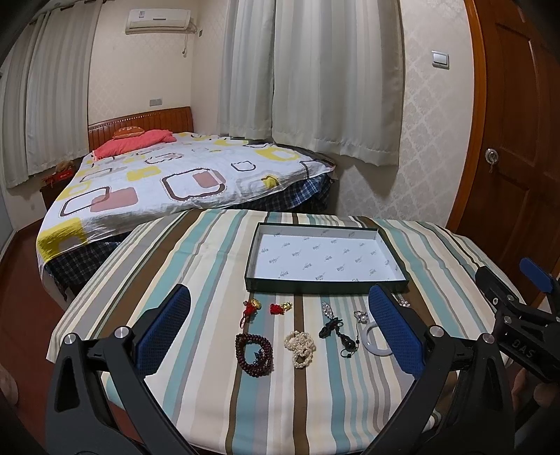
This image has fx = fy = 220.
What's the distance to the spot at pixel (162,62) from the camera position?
The depth is 179.3 centimetres.
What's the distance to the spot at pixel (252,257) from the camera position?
The depth is 45.6 centimetres.
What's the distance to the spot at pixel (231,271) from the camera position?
The depth is 43.7 centimetres.
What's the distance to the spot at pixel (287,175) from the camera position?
The depth is 101.9 centimetres.
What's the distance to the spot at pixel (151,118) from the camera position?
The depth is 202.1 centimetres.
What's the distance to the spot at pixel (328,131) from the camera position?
The depth is 106.0 centimetres.
